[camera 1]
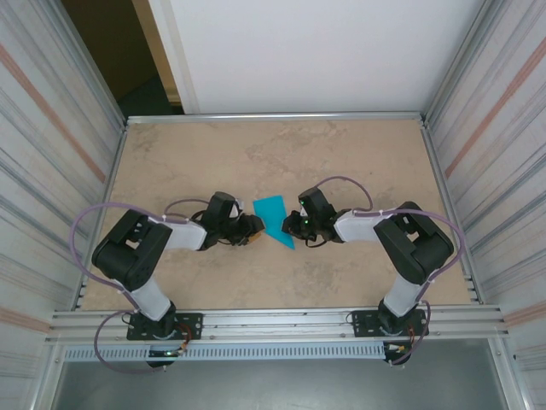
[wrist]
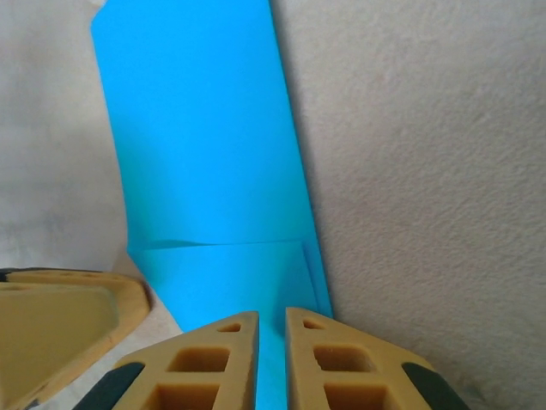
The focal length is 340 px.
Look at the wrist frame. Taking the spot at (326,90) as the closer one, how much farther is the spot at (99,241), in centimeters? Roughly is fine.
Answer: Approximately 9 cm.
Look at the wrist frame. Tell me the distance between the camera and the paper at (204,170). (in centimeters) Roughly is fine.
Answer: The depth is 11 cm.
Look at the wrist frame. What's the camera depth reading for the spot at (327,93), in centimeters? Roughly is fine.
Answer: About 8 cm.
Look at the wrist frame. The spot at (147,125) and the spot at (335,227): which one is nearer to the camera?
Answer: The spot at (335,227), I think.
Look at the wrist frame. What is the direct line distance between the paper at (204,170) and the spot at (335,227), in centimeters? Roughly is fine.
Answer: Just about 5 cm.
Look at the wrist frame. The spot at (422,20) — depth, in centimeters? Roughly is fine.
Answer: The spot at (422,20) sits about 7 cm away.
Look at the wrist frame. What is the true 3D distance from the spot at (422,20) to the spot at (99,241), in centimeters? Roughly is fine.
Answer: That's roughly 17 cm.
